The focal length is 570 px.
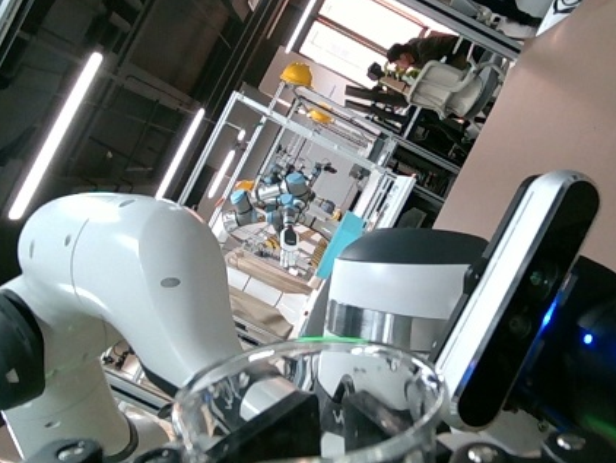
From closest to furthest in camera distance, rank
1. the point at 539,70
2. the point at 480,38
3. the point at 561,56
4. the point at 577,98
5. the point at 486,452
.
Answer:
the point at 486,452, the point at 577,98, the point at 561,56, the point at 539,70, the point at 480,38

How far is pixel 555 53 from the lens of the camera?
39.25 inches

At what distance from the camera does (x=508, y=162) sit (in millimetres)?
974

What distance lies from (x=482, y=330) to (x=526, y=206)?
0.043 meters

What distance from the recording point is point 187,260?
457 millimetres

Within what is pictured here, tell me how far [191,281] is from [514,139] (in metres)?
0.757

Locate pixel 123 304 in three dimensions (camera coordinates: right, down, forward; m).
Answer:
(-0.140, 0.055, 0.453)

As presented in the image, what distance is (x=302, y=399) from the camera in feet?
0.452

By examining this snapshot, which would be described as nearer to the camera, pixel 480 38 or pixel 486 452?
pixel 486 452

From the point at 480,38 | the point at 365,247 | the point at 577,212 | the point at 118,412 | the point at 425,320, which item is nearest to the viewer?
the point at 577,212

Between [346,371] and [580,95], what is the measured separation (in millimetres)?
771

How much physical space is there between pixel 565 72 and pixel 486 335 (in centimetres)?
86.0

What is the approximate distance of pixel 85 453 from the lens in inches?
4.31

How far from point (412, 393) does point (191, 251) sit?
1.139ft

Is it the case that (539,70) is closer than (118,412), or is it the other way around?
(118,412)

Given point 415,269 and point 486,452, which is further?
point 415,269

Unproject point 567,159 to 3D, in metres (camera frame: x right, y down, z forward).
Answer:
(0.344, -0.094, 0.713)

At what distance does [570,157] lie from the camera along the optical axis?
0.707 m

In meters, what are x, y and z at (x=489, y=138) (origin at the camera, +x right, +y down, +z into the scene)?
(0.405, -0.208, 1.216)

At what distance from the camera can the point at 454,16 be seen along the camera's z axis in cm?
130.1

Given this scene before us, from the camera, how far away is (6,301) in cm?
54.2

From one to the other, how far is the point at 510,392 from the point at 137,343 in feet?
1.100

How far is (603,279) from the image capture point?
18.6cm
